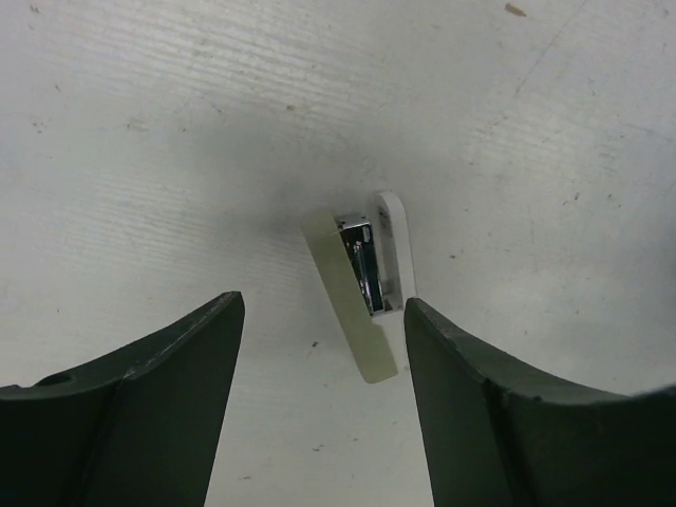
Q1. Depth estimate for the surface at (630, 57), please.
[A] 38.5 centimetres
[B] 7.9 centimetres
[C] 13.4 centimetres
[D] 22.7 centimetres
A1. D

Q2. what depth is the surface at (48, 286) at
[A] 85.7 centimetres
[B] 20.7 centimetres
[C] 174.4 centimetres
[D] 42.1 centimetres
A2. B

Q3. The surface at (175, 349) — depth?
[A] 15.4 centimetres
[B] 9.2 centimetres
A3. B

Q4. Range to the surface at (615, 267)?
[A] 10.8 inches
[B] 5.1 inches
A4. A

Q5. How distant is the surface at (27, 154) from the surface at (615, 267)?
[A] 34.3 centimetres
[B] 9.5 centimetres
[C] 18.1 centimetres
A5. A

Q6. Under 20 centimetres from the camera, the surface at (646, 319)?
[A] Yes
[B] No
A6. B

